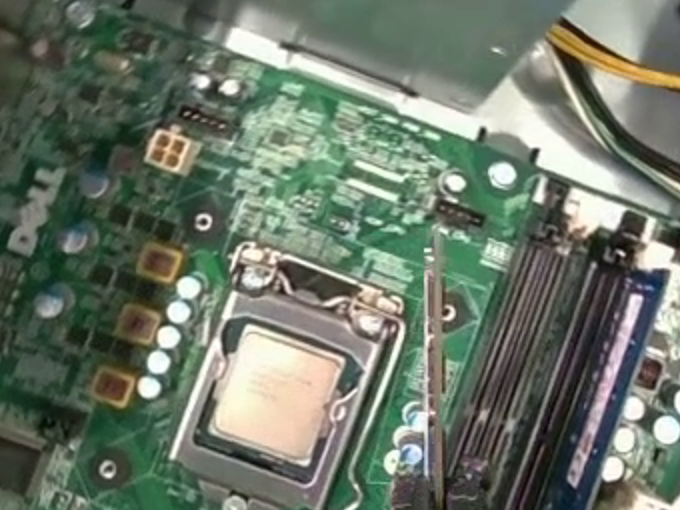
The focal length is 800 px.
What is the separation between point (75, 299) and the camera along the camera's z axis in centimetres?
23.3

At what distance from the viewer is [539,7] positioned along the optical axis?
0.13 m

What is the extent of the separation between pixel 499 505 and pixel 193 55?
0.16 meters

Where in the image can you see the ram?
(437, 347)

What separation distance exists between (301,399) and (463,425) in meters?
0.05

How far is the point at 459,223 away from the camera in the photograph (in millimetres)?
224

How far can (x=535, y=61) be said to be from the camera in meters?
0.24

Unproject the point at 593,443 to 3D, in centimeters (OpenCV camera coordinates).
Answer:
(6.6, 4.9, 20.7)

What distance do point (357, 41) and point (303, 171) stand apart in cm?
4.4

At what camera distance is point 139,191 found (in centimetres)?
23.2

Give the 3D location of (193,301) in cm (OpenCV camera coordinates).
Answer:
(-4.1, 1.3, 23.0)

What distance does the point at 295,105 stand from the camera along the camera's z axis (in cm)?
23.1

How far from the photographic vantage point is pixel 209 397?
0.746 feet

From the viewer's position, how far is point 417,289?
0.23 meters

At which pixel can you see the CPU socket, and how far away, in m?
[283, 387], 0.226 m

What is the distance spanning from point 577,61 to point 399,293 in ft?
0.27
